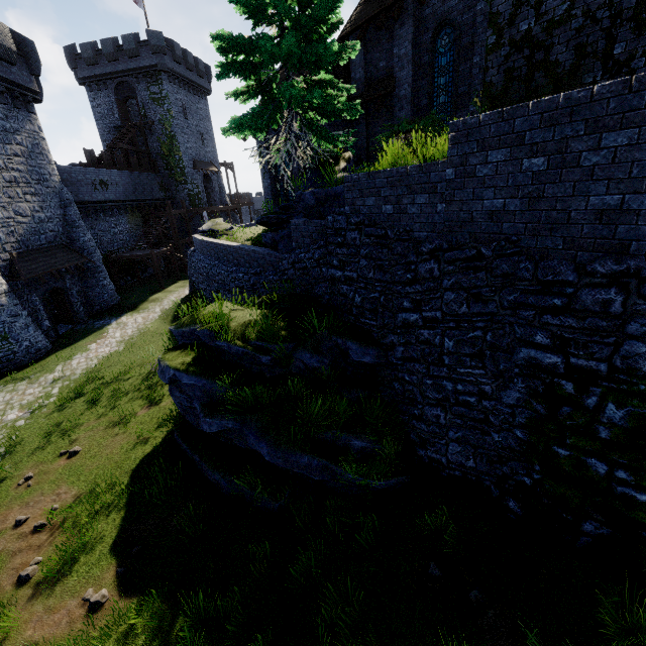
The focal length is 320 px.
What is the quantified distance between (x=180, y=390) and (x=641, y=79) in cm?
1068

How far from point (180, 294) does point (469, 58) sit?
23606mm

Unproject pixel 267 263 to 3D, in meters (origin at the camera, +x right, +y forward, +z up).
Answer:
(-2.27, 13.34, 2.44)

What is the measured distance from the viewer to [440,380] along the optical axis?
6.73m

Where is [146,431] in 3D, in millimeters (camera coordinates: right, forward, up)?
(-5743, 10531, -3538)

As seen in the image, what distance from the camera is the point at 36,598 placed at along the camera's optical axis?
252 inches

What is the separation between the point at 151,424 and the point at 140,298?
1739 cm

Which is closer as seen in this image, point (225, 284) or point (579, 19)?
point (579, 19)

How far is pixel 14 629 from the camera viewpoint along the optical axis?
5.93 m

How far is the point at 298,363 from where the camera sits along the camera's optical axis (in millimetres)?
8211

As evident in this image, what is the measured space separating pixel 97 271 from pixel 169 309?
709 cm

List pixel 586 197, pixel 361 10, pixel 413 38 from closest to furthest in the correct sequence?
pixel 586 197, pixel 413 38, pixel 361 10

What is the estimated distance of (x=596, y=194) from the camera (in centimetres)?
435

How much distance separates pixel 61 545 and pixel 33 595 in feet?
3.31

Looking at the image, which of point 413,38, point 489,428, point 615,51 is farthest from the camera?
point 413,38

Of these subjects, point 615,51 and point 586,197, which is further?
point 615,51

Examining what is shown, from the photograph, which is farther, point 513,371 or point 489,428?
point 489,428

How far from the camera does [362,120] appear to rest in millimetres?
16594

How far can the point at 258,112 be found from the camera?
10.3 meters

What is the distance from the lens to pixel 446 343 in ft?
21.5

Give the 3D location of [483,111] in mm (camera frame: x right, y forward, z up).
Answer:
(4653, 9336, 6112)

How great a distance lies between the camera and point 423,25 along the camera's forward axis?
42.6 ft

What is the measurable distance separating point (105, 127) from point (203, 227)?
27.3 m
